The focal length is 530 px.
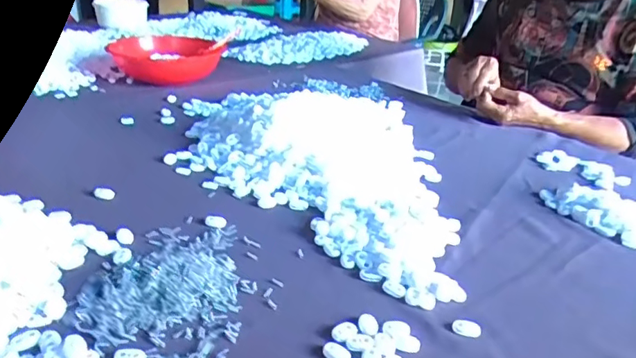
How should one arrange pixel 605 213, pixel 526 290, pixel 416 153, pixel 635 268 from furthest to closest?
pixel 416 153 → pixel 605 213 → pixel 635 268 → pixel 526 290

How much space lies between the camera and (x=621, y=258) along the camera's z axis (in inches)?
23.31

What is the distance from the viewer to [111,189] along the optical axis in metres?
0.652

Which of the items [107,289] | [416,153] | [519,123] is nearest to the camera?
[107,289]

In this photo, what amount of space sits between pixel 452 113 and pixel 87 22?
115.7cm

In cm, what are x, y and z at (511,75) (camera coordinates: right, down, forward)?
(39.0, -20.9, 107.0)

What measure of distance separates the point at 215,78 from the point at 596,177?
786 mm

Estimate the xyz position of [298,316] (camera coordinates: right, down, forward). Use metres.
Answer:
(-0.017, 0.123, 0.478)

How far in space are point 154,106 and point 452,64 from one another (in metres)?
0.657

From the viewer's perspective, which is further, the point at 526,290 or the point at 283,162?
the point at 283,162

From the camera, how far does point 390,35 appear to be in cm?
172.5

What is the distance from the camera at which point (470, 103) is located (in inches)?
40.87

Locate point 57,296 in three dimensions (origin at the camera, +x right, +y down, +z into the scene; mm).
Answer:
(-230, 103, 468)

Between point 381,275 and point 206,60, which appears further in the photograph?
point 206,60

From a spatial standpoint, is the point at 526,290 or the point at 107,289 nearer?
the point at 107,289

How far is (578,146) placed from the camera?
35.42 inches

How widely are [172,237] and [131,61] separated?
2.060 ft

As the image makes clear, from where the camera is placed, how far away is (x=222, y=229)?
0.589 meters

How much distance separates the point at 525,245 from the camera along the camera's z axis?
598mm

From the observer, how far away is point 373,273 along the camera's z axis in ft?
1.720

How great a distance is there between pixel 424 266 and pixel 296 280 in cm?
13.0

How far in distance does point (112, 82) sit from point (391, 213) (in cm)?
77.3

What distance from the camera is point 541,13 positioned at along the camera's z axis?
3.592 ft
